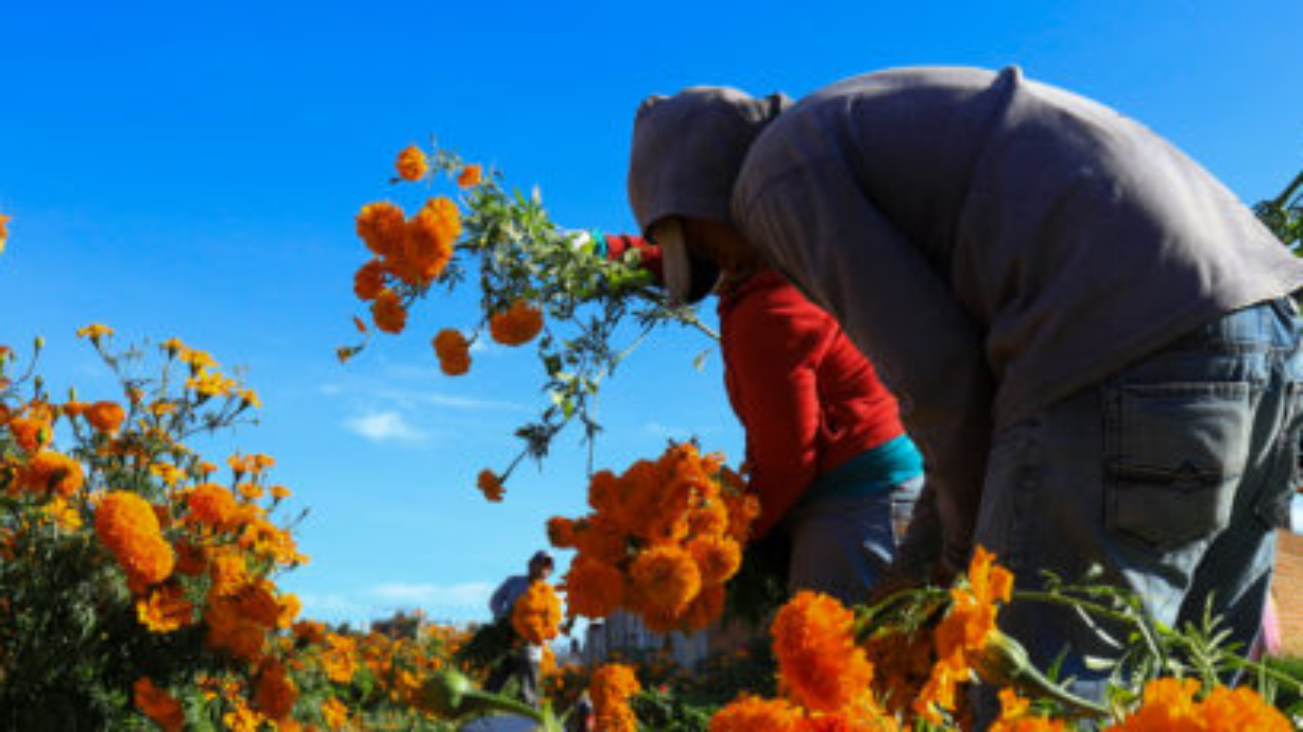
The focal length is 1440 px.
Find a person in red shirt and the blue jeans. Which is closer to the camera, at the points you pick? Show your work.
Person in red shirt: pixel (810, 428), depth ≈ 263.1 cm
Blue jeans: pixel (1158, 488), depth ≈ 182.4 cm
Comparison: 182.4 < 263.1
Answer: blue jeans
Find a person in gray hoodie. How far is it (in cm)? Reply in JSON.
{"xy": [1024, 323], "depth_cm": 188.6}
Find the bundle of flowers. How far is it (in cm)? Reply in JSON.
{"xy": [657, 539], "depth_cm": 234.2}
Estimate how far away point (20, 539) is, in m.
3.113
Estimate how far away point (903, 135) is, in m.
2.032
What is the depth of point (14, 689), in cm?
306.3
